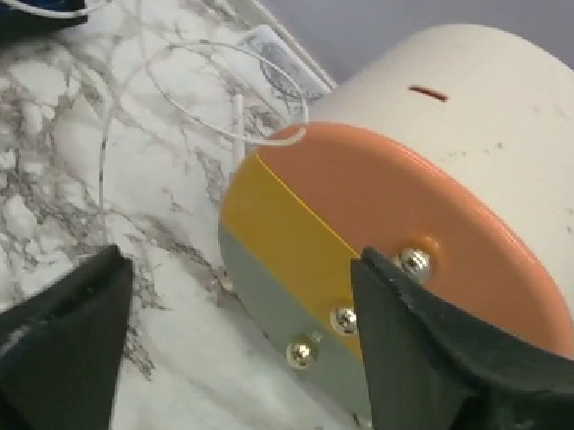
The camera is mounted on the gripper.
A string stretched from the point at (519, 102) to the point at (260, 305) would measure 23cm.
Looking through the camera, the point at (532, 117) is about 34cm away.
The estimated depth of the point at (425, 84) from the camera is 34cm.
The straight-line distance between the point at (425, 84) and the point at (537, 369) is 28cm.
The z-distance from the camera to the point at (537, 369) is 7cm.
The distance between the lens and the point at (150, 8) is 63cm.
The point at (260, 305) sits 45cm from the camera.
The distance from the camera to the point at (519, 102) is 34cm.
